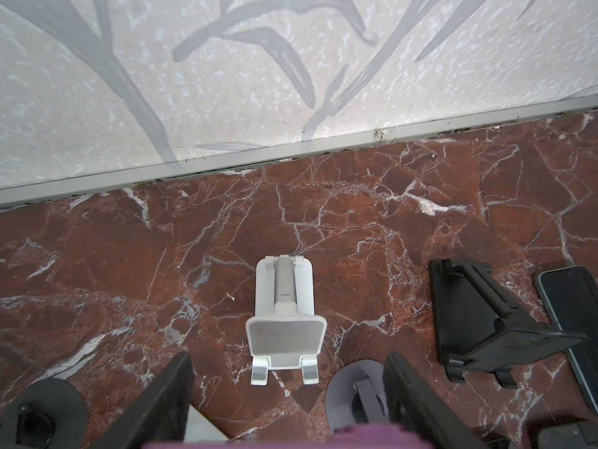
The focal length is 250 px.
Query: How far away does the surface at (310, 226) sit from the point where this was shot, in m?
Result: 0.326 m
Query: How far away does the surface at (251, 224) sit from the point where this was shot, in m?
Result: 0.321 m
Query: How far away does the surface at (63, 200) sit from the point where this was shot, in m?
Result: 0.313 m
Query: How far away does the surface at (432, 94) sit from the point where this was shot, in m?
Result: 0.372 m
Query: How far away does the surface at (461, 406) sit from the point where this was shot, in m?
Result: 0.272 m
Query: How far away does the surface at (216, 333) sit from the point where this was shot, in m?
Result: 0.277 m
